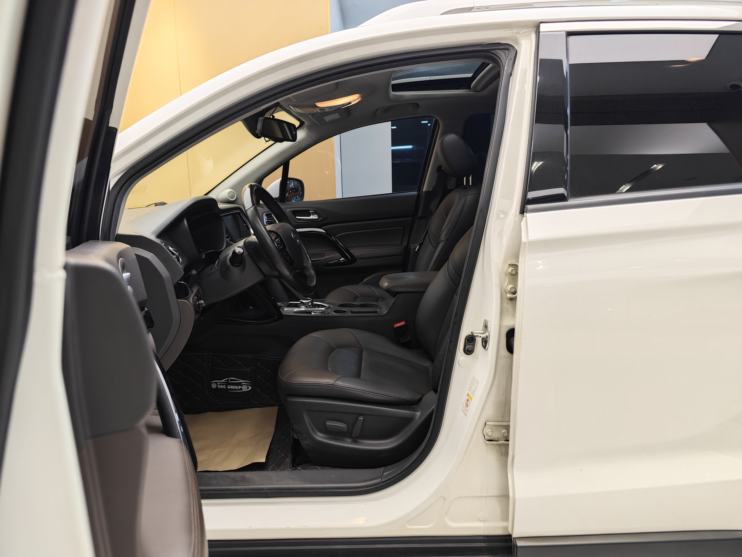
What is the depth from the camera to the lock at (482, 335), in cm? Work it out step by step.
Edge pixels: (471, 331), (486, 349)
True size parallel to the image plane ~ 5.4 cm
Apparent size = sqrt((486 - 471)**2 + (349 - 331)**2) = 23 px
Focal length ~ 490 px
Depth = focal length * true size / apparent size = 490 * 5.4 / 23 = 115.0 cm
